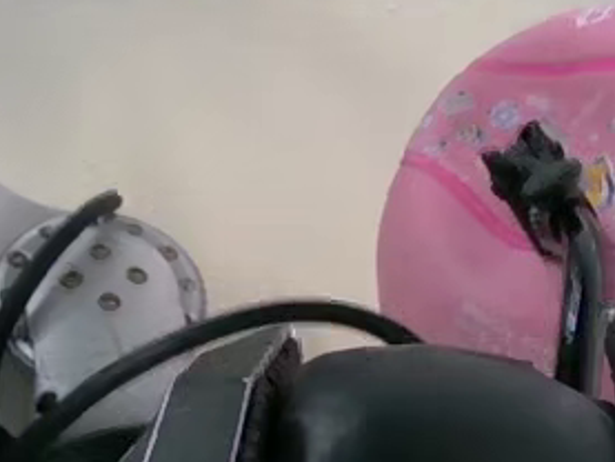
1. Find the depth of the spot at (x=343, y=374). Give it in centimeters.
8.1
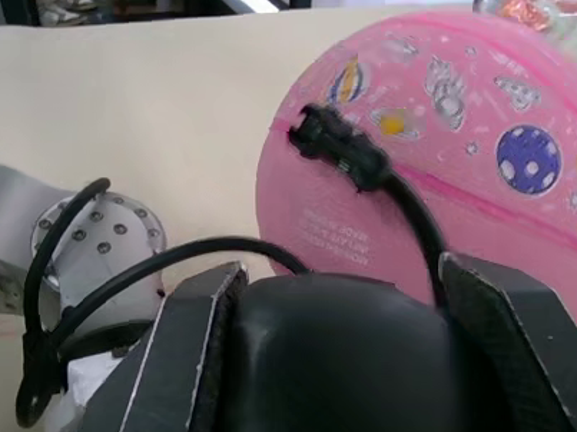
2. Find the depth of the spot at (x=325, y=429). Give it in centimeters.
6.5
